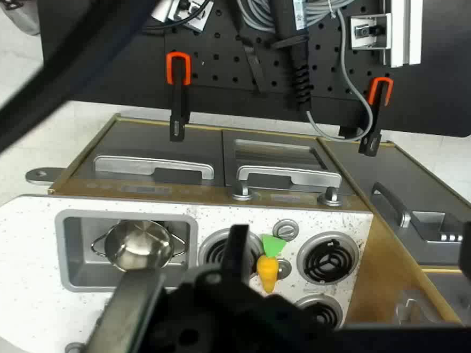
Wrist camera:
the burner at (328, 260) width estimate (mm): 98
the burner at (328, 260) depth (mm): 790
